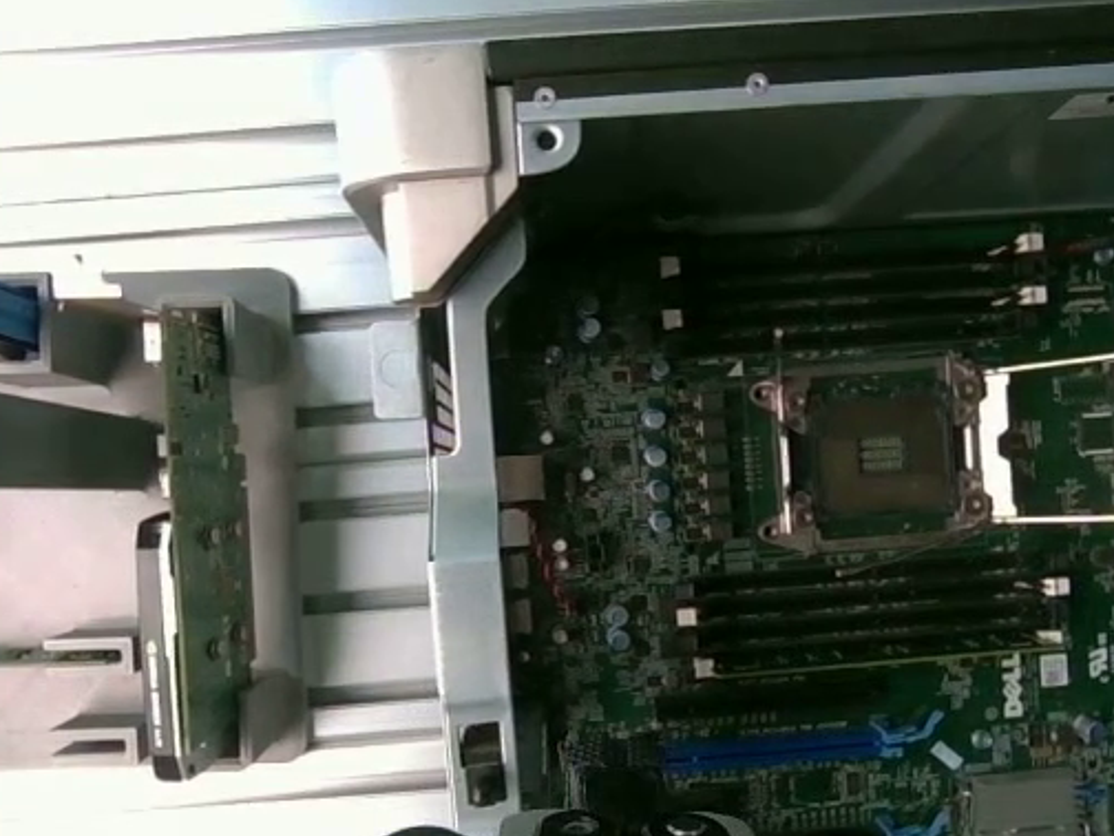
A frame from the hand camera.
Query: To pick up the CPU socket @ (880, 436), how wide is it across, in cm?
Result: 8.2 centimeters
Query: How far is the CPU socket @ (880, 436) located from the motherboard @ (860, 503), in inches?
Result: 1.1 inches
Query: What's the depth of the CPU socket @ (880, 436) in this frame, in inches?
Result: 13.9 inches
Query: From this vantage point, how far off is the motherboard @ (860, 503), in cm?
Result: 35.2 centimeters
